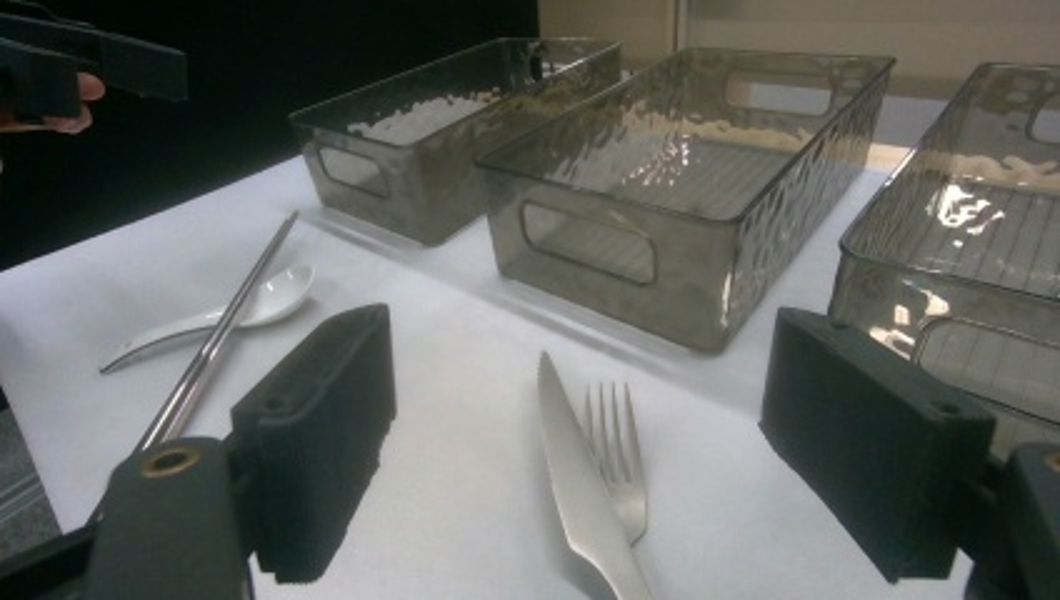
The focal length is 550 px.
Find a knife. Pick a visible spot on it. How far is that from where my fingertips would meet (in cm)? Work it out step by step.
Where the fingertips would meet: at (572, 332), depth ≈ 11.2 cm
Knife: at (593, 531), depth ≈ 18.8 cm
Forward = object depth − fingertip depth = 18.8 − 11.2 = 7.6 cm
Right of the fingertips ≈ 1.4 cm
Down from the fingertips ≈ 7.4 cm
Total distance = √(forward² + right² + down²) = √(7.6² + 1.4² + 7.4²) = 10.7 cm
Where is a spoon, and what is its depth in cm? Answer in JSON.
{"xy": [281, 293], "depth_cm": 34.7}
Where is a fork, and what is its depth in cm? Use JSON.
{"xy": [616, 448], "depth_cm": 23.1}
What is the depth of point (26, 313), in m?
0.378
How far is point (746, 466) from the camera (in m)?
0.218
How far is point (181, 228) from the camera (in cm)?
46.0
